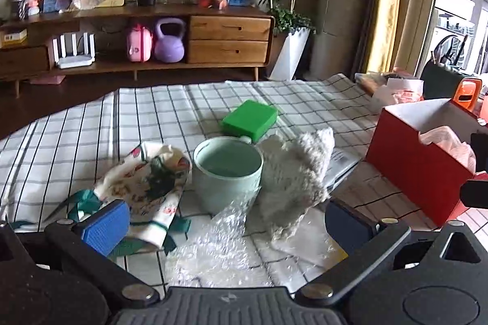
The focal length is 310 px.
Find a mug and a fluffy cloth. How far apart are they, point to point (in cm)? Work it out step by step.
Mug: at (227, 165), depth ≈ 39.7 cm
Fluffy cloth: at (295, 167), depth ≈ 37.6 cm
Difference across the image ≈ 8.6 cm
Depth difference = 39.7 - 37.6 = 2.1 cm
Total distance = √(difference across the image² + depth difference²) = √(8.6² + 2.1²) = 8.9 cm
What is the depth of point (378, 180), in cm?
45.0
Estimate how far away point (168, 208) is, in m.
0.329
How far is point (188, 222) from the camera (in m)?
0.341
